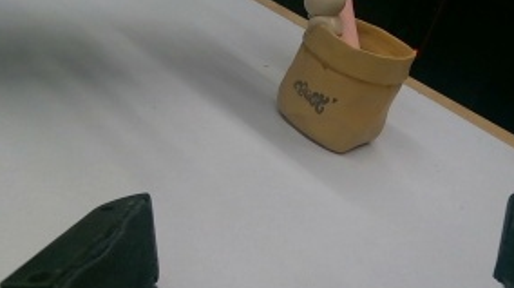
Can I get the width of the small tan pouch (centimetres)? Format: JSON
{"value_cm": 7.5}
